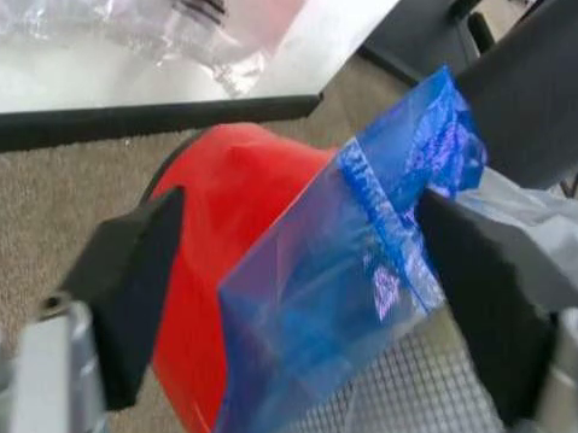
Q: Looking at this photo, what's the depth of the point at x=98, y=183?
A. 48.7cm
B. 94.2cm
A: A
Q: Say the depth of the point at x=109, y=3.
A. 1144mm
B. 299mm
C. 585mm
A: B
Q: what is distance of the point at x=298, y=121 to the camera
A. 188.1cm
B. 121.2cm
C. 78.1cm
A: C
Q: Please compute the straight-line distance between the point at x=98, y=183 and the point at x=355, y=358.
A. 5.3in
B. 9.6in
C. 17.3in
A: C
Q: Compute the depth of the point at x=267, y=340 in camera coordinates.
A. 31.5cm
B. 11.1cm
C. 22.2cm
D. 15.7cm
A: D
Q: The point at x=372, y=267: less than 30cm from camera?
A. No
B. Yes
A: B
